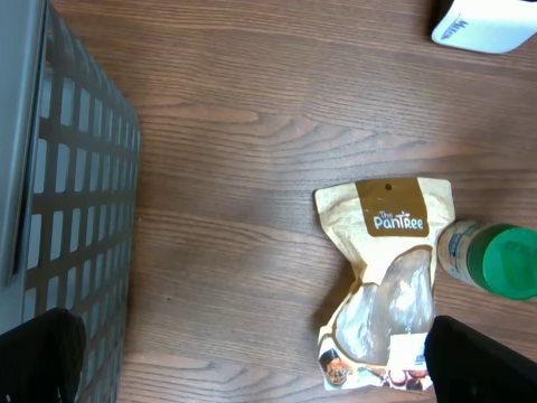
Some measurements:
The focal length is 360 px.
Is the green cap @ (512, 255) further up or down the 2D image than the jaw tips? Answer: up
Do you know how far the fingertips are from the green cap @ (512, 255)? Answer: approx. 12.8 in
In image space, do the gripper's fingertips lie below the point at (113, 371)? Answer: no
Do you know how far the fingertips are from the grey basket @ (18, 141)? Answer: approx. 4.1 in
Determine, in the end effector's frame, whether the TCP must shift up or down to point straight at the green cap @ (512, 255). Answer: down
